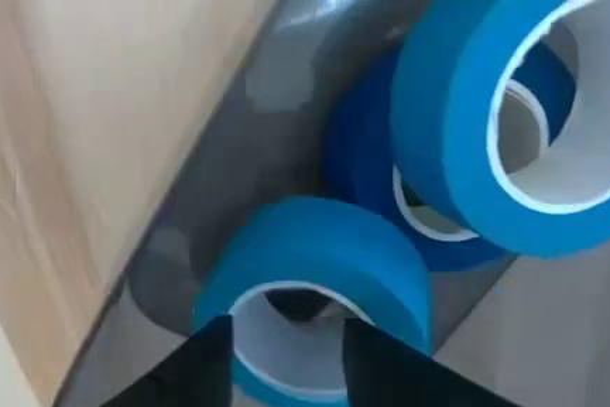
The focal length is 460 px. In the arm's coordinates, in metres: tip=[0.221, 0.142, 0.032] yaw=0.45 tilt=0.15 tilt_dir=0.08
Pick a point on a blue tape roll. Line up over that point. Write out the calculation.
Blue tape roll: at (360, 175)
Going straight down, the gripper lands at: (260, 258)
Gap right in the image ≈ 0.024 m
Gap up in the image ≈ 0.031 m
Image right, in the arm's axes = (cos(yaw), sin(yaw)) = (cos(0.45), sin(0.45)) = (0.900, 0.435)
Image up, in the arm's axes = (-sin(yaw), cos(yaw)) = (-0.435, 0.900)
Move = gap right × image right + gap up × image up = 0.024 × (0.900, 0.435) + 0.031 × (-0.435, 0.900) = (0.008, 0.038) m
New position = tip + move = (0.221, 0.142) + (0.008, 0.038) = (0.229, 0.180) m
Length of the move = √(0.008² + 0.038²) = 0.039 m
Lined up to begin with (within 0.02 m)? 0.039 ≥ 0.02, so no
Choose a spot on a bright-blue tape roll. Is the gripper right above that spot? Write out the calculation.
Bright-blue tape roll: at (312, 245)
Going straight down, the gripper lands at: (260, 258)
Gap right in the image ≈ 0.006 m
Gap up in the image ≈ 0.021 m
Image right, in the arm's axes = (cos(yaw), sin(yaw)) = (cos(0.45), sin(0.45)) = (0.900, 0.435)
Image up, in the arm's axes = (-sin(yaw), cos(yaw)) = (-0.435, 0.900)
Move = gap right × image right + gap up × image up = 0.006 × (0.900, 0.435) + 0.021 × (-0.435, 0.900) = (-0.004, 0.022) m
New position = tip + move = (0.221, 0.142) + (-0.004, 0.022) = (0.217, 0.164) m
Length of the move = √((-0.004)² + 0.022²) = 0.022 m
Lined up (within 0.02 m)? 0.022 ≥ 0.02, so no
